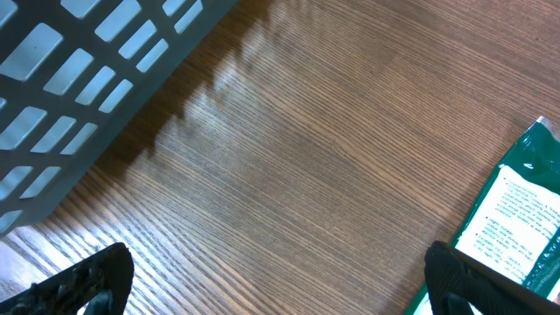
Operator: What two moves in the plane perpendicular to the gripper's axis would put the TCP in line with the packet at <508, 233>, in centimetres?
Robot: It's 16.5 cm right and 6.6 cm down.
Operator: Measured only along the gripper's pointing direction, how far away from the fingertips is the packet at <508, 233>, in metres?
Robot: The packet at <508, 233> is 0.089 m ahead.
